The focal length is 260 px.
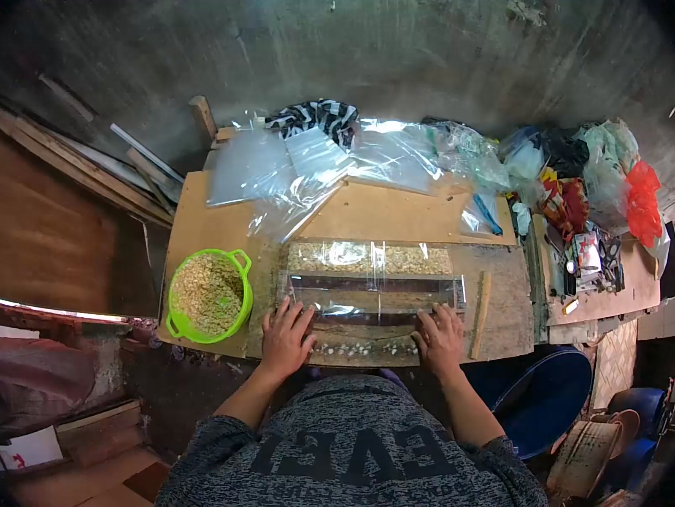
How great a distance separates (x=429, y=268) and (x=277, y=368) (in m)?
0.383

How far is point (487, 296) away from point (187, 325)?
729 millimetres

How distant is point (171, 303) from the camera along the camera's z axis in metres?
0.502

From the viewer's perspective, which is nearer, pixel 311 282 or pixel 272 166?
pixel 311 282

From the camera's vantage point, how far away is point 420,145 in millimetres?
715

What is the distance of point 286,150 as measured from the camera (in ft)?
2.386

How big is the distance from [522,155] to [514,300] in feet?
1.537

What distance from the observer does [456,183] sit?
0.689 m

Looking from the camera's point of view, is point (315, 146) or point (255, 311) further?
point (315, 146)

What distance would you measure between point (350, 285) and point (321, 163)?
35.6 centimetres

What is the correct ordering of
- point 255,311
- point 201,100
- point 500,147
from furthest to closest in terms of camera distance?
1. point 500,147
2. point 201,100
3. point 255,311

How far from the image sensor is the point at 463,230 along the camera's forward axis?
2.138 feet

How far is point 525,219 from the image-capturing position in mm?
662

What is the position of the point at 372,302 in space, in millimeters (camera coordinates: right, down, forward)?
(77, 108, 567)

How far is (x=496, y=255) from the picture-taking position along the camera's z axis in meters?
0.604

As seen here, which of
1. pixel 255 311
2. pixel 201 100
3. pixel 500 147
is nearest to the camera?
pixel 255 311

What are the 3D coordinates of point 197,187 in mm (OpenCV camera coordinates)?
(-429, -205, 700)

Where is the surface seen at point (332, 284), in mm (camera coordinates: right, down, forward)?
(-11, 70, 589)

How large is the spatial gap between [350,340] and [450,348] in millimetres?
218

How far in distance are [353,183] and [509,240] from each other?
49.2 cm

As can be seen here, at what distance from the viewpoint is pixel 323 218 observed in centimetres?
66.1

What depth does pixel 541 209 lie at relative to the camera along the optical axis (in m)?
0.631
